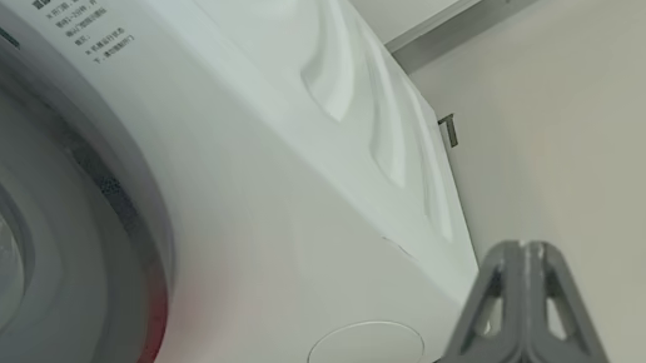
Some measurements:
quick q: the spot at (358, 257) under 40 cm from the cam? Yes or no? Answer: No.
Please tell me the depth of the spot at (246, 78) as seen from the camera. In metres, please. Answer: Its depth is about 0.431 m.
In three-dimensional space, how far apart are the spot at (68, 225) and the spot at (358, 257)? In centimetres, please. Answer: Somewhere around 19.8 cm.
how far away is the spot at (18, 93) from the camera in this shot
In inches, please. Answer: I'd estimate 14.7 in.
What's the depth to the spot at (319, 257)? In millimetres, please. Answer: Somewhere near 505 mm.
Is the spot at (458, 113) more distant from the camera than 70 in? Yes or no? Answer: No.
